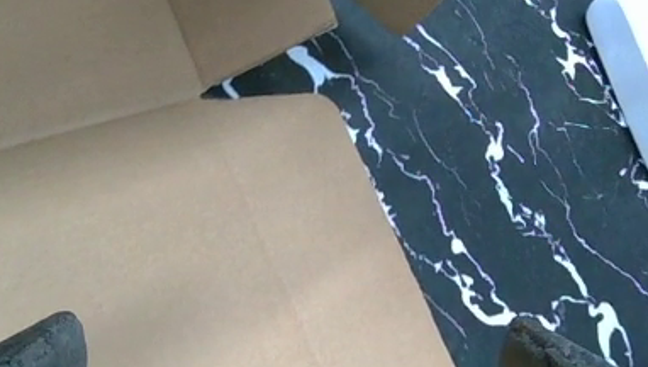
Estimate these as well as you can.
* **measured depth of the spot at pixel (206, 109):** 28 centimeters
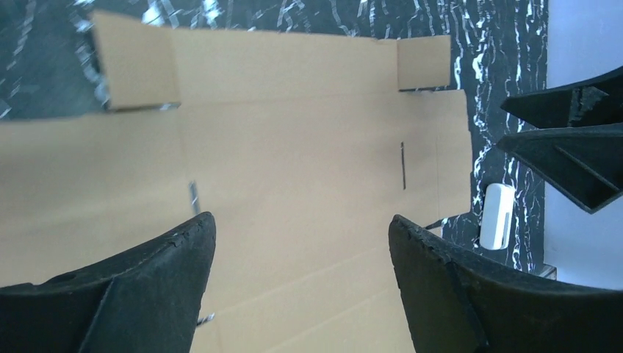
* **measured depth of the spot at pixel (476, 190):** 49 centimeters
